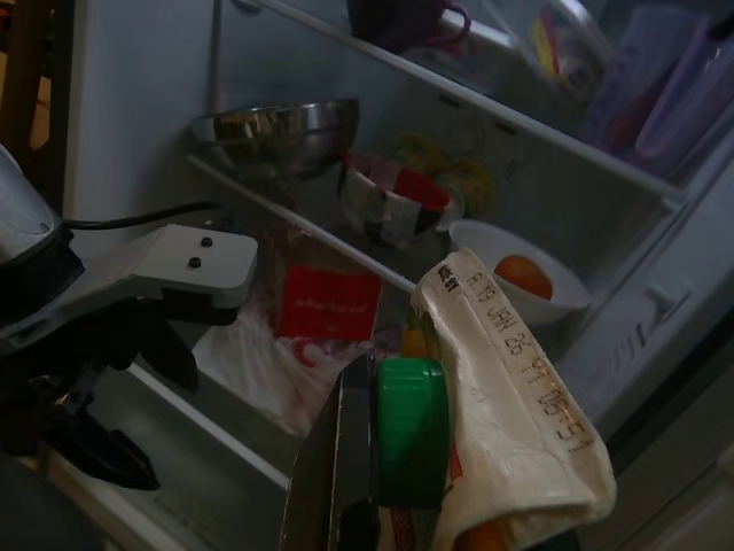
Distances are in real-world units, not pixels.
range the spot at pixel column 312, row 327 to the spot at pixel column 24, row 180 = 12.4in.
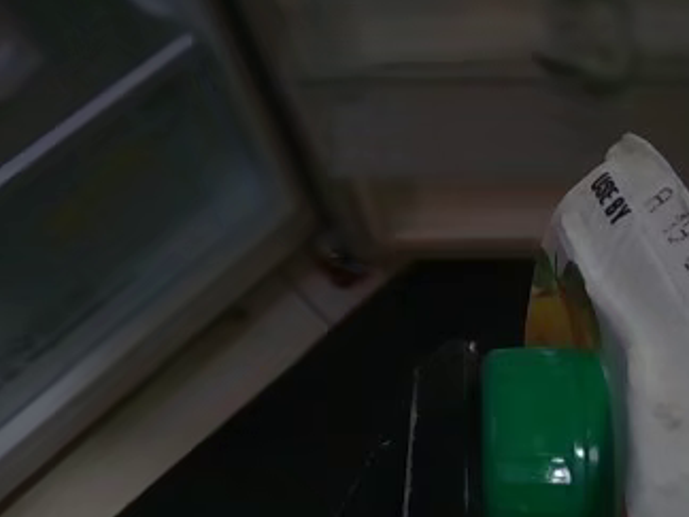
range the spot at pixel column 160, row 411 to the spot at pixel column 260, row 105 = 13.0in.
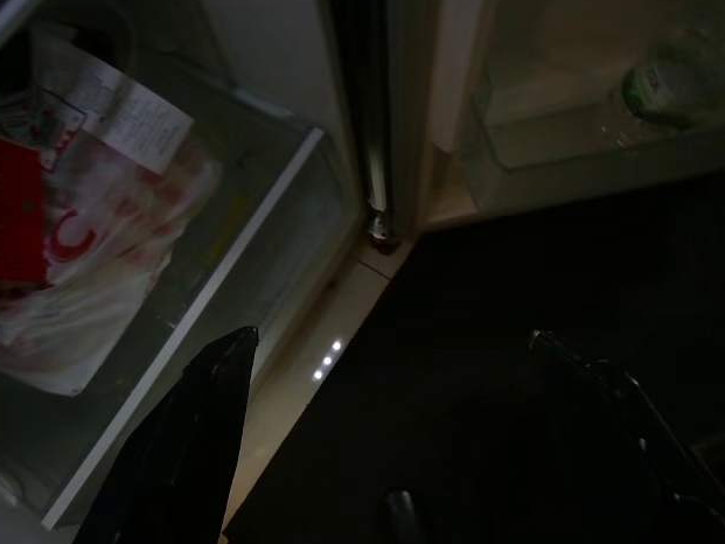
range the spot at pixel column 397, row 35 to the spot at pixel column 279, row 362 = 21.8in.
